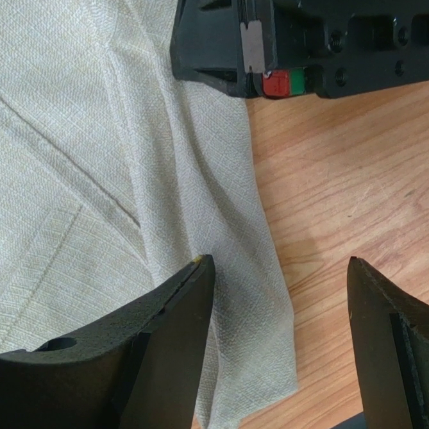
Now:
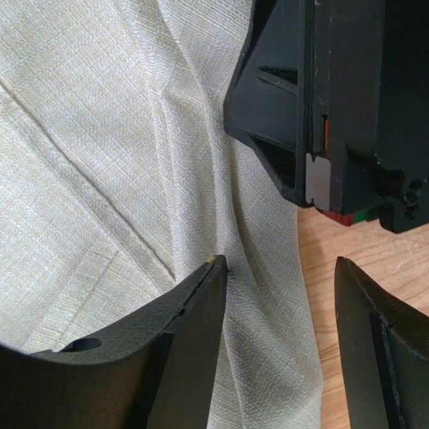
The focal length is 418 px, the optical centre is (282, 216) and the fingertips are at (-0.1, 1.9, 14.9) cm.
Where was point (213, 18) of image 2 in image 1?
out of view
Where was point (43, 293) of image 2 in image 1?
[10, 256]
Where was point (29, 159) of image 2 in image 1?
out of view
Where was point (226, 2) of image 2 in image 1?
out of view
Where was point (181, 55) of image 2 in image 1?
[123, 1]
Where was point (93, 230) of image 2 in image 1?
[55, 189]
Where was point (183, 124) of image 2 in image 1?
[133, 73]
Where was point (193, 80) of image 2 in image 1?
[138, 28]
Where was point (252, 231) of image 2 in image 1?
[214, 170]
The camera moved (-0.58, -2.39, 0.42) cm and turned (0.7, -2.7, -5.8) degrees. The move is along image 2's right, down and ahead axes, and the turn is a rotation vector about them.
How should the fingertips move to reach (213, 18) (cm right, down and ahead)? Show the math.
In image 1: out of view, so can't triangulate
Depth ≈ 14.5 cm
Right of the camera = (x - centre x) × depth / focal length = (213 - 282) × 14.5 / 418 = -2.4 cm
Down from the camera = (y - centre y) × depth / focal length = (18 - 216) × 14.5 / 418 = -6.9 cm
Offset = (right, down, depth) - fingertips = (-2.4, -6.9, 14.5) - (-0.1, 1.9, 14.9) = (-2.3, -8.8, -0.4) cm
Between the fingers? no
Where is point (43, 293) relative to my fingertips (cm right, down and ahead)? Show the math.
In image 1: (10, 256)
Lens distortion: small
With the camera's turn undone = (10, 256) rotated by (-0.7, 2.7, 5.8) degrees = (34, 234)
Shift in y = 234 - 293 = -59 px
Pixels from centre = 234 - 216 = 18 px
Depth = (focal length × move down - pixels from centre × move ahead) / shift = (418 × (-2.39) - 18 × 0.42) / (-59) = (-999.02 - 7.56) / (-59) = -1006.58 / (-59) = 17.1 cm
Right of the camera = (x - centre x) × depth / focal length = (43 - 282) × 17.1 / 418 = -9.8 cm
Down from the camera = (y - centre y) × depth / focal length = (293 - 216) × 17.1 / 418 = 3.1 cm
Offset = (right, down, depth) - fingertips = (-9.8, 3.1, 17.1) - (-0.1, 1.9, 14.9) = (-9.7, 1.2, 2.2) cm
Between the fingers? no
